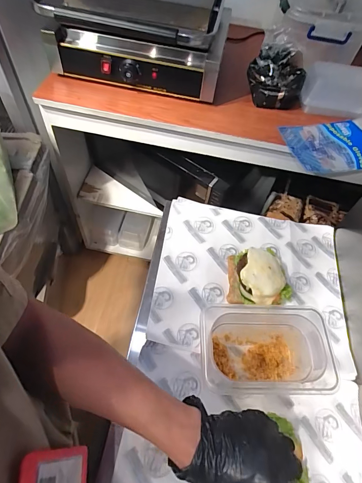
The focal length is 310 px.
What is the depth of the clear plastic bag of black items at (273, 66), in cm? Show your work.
Edges: (276, 32), (276, 109)
Actual span ≈ 20.1 cm
Span in the image = 109 − 32 = 77 px
Distance from the camera = focal length × actual span ÷ span in the image = 310 × 20.1 ÷ 77 = 80.9 cm
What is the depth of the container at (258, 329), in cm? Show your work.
Edges: (200, 349), (333, 349)
Actual span ≈ 19.4 cm
Span in the image = 333 − 200 = 133 px
Distance from the camera = focal length × actual span ÷ span in the image = 310 × 19.4 ÷ 133 = 45.2 cm
